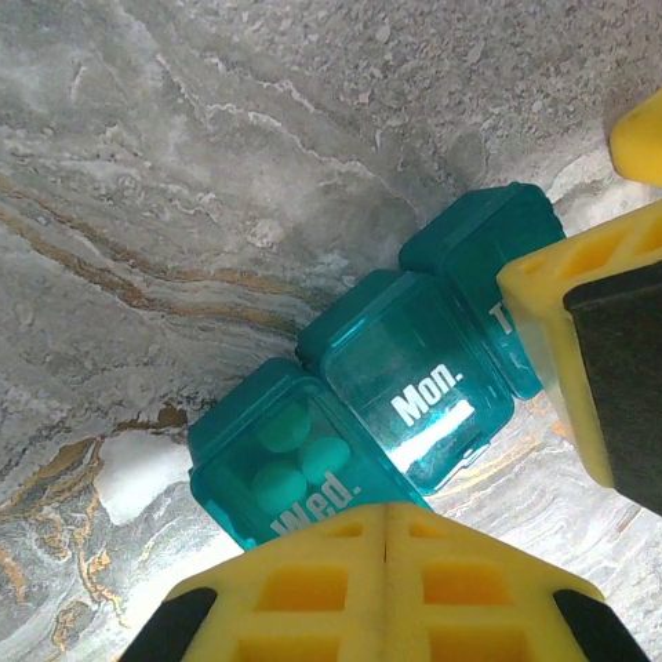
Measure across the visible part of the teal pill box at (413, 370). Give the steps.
Actual size ~ 2.8 cm
Edges: (358, 421), (466, 324)
Apparent size = sqrt((466 - 358)**2 + (421 - 324)**2) = 145 px
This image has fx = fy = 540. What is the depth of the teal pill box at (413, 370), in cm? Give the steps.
Distance from the camera = focal length * actual size / apparent size = 540 * 2.8 / 145 = 10.4 cm
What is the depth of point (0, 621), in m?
0.102
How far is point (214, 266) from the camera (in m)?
0.107
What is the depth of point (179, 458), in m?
0.111
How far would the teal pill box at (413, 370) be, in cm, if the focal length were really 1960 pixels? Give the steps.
Distance from the camera = focal length * actual size / apparent size = 1960 * 2.8 / 145 = 37.8 cm
